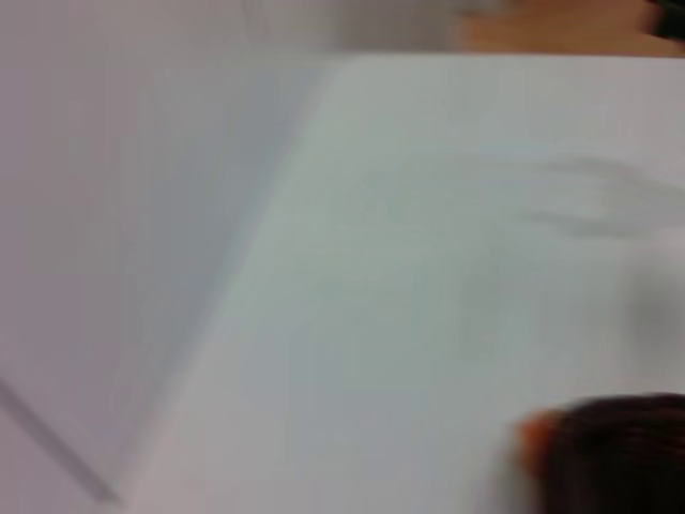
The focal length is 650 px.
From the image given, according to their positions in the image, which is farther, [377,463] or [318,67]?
[318,67]

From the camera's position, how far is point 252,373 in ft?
1.707

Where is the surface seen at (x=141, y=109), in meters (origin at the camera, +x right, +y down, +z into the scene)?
(-0.133, -0.104, 0.453)

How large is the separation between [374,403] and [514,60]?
18.91 inches

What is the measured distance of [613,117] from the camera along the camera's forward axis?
67.8cm

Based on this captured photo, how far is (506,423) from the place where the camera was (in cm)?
46.4

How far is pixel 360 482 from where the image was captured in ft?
1.480

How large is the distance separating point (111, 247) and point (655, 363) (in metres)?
0.394

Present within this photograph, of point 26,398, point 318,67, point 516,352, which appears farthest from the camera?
point 318,67

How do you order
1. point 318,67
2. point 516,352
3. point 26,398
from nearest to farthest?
point 26,398, point 516,352, point 318,67

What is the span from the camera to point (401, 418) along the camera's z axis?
1.577 ft

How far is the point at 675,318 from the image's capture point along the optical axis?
50.5cm

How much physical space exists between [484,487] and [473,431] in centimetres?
4.3

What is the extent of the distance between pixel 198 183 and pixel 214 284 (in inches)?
3.49

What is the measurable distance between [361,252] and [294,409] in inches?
6.86

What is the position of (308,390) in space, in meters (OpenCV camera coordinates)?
(-0.021, 0.102, 0.509)

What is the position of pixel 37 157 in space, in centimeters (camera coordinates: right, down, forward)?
(-16.7, -5.7, 36.9)

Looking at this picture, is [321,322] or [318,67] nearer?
[321,322]

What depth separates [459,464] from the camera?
0.449 meters

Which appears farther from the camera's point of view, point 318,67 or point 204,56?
point 318,67

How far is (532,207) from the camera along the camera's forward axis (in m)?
0.610

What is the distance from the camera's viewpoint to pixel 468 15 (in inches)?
71.86

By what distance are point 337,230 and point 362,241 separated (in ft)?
0.098
